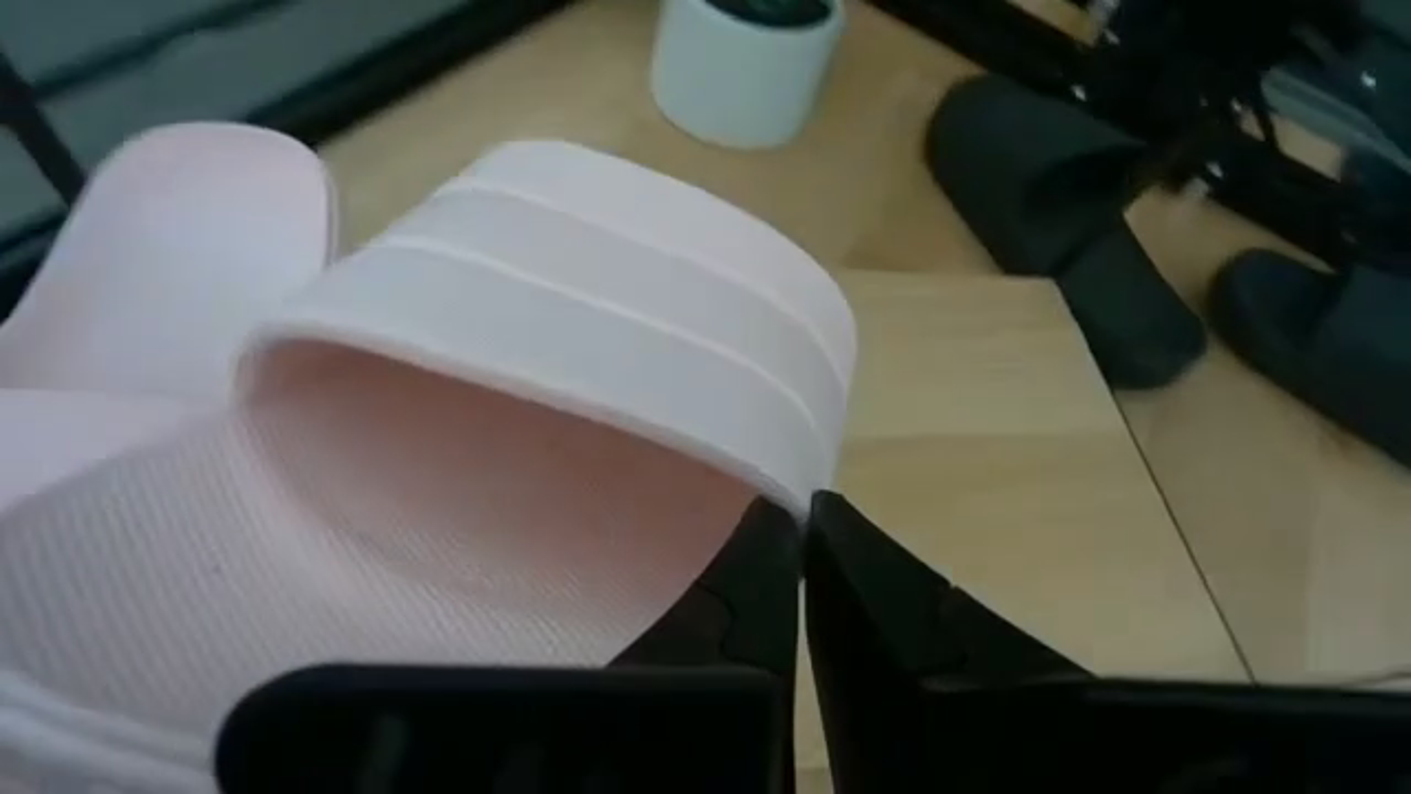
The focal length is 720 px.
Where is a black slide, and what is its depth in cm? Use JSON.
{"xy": [1030, 164], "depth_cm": 40.6}
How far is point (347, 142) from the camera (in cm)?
35.9
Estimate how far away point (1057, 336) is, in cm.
33.9
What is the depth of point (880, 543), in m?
0.085
